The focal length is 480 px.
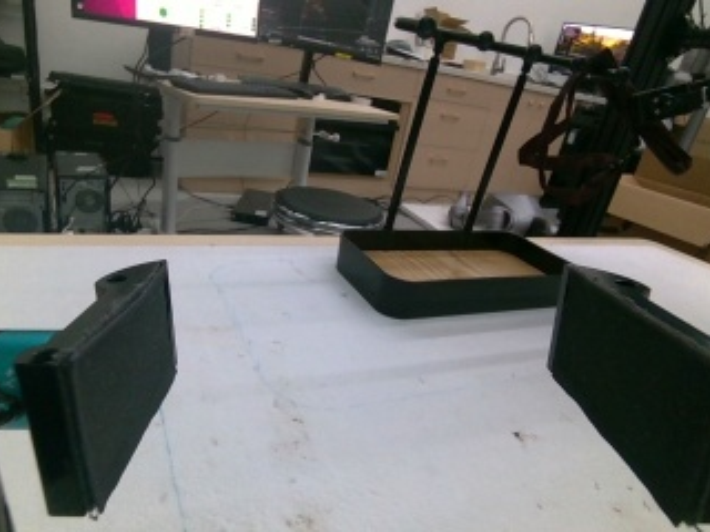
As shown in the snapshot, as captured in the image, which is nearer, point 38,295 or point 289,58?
point 38,295

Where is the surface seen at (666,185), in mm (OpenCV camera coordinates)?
(1156, -303, 1886)

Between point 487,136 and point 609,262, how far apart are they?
2.56 m

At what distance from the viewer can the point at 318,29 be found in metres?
1.79

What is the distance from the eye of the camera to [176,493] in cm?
17.7

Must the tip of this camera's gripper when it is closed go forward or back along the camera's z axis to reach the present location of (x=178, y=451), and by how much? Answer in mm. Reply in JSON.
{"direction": "forward", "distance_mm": 82}

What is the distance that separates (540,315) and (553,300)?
0.02 metres

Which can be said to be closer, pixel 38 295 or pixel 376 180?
pixel 38 295

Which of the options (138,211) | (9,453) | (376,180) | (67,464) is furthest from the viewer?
(376,180)

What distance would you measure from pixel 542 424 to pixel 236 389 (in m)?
0.17

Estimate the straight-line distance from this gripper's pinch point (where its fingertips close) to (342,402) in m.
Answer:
0.15

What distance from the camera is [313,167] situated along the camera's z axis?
2.77 m

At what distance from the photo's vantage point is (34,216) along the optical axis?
1212mm

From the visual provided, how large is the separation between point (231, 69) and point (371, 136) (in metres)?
0.87

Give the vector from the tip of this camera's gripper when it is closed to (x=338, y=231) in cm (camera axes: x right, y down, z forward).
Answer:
(-4.6, -9.4, 111.7)

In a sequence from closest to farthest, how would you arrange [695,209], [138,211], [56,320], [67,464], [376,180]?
1. [67,464]
2. [56,320]
3. [695,209]
4. [138,211]
5. [376,180]

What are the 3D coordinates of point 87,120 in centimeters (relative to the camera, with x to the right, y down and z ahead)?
(-134.1, -73.1, 228.8)

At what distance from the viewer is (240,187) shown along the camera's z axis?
226.0 centimetres

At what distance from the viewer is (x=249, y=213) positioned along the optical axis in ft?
6.18

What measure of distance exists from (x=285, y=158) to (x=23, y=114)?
125.1cm

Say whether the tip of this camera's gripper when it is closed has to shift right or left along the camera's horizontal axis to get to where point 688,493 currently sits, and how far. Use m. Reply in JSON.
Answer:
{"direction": "right", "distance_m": 0.047}

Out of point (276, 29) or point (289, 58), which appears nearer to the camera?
point (276, 29)

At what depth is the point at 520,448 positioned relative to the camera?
250 mm

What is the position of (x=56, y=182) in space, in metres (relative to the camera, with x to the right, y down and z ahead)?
(-0.913, -0.255, 1.387)

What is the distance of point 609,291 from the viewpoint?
0.09m

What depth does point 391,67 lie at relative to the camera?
8.234ft

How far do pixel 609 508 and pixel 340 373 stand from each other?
0.460 ft
